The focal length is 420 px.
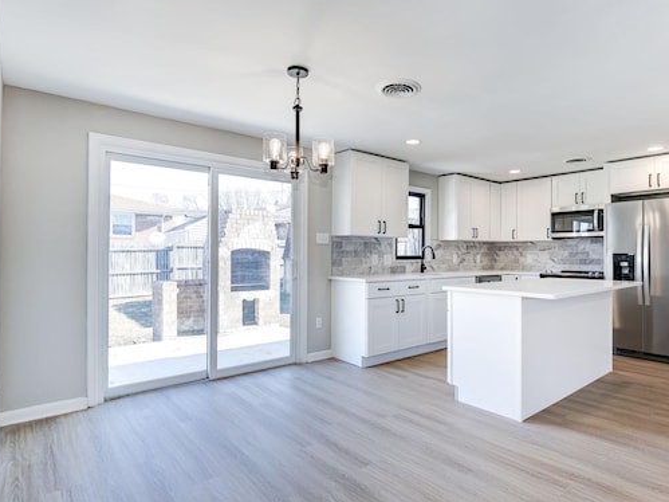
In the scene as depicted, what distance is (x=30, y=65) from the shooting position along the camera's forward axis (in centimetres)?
282

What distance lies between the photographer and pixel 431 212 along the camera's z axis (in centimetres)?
595

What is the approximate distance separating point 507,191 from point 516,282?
3.12 meters

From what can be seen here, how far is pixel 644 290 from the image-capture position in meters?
4.44

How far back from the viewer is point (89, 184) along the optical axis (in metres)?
3.42

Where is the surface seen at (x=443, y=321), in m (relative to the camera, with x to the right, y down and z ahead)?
(1.37, 0.88, 5.11)

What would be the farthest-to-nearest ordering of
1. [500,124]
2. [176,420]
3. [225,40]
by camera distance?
[500,124] → [176,420] → [225,40]

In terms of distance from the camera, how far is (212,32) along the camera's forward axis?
7.60ft

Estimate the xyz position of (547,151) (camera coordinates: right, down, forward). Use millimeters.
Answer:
(2403, -1122, 4521)

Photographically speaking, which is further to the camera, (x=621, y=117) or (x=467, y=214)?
(x=467, y=214)

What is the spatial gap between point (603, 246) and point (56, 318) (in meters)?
5.95

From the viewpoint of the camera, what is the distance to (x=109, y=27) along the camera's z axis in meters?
2.32

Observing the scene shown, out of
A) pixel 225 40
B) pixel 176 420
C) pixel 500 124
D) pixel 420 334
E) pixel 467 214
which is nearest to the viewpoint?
pixel 225 40

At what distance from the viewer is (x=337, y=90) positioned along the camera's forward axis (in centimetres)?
302

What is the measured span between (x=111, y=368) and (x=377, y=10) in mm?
3402

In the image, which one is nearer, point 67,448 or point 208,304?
point 67,448

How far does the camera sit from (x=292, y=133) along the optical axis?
13.6 ft

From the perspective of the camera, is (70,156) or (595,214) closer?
(70,156)

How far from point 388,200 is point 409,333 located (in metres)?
1.58

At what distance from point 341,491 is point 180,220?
9.11ft

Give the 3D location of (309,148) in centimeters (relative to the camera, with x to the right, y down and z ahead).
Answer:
(-27, -113, 467)

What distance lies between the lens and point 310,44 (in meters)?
2.38

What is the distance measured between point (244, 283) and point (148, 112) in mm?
1746
